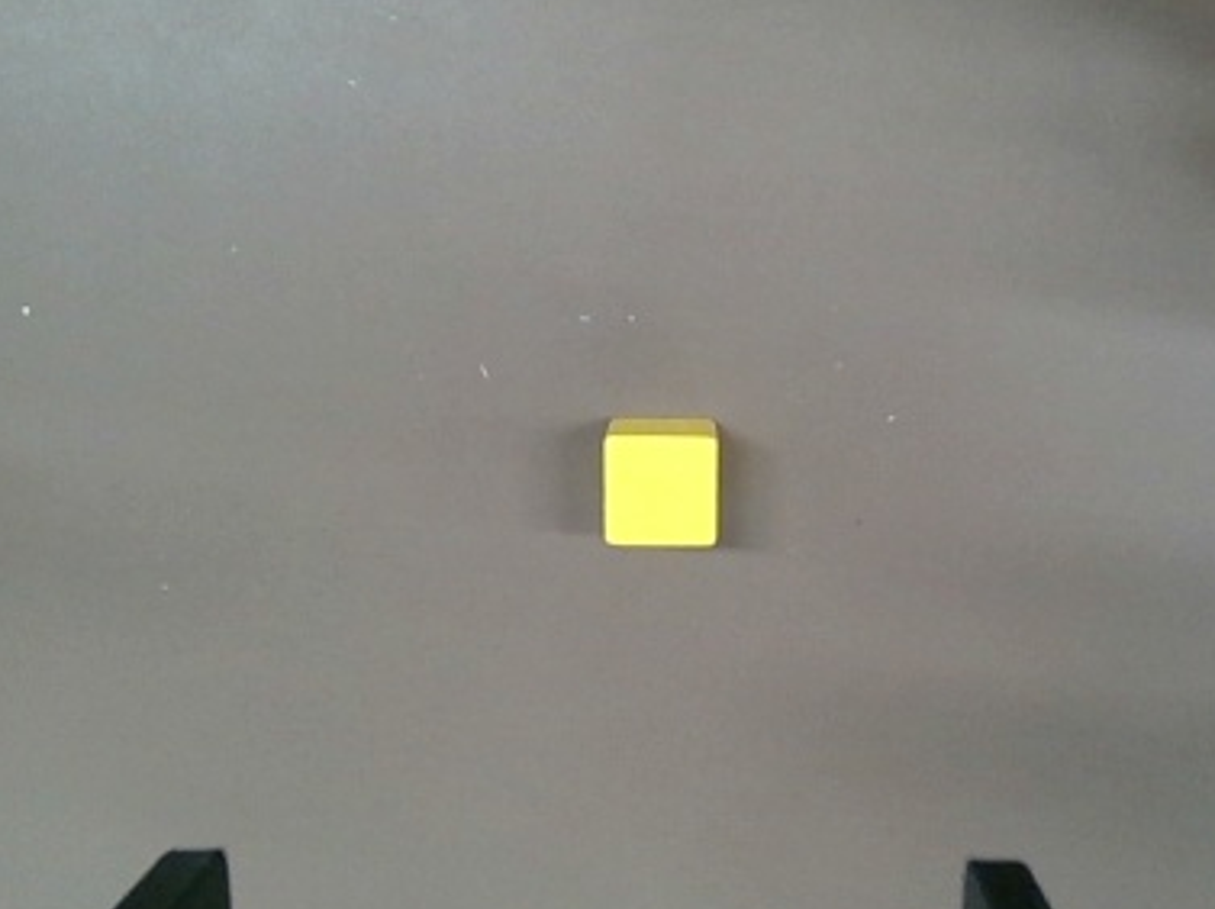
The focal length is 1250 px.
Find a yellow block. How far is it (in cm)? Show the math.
Location: (659, 462)
Endpoints: (660, 420), (660, 546)
Apparent size = 546 - 420 = 126 px
Physical size ≈ 5.5 cm
Depth = focal length · physical size / apparent size = 1250 · 5.5 / 126 = 54.6 cm
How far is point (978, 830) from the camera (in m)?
0.629
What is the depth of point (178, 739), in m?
0.629
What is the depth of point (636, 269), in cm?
58.2
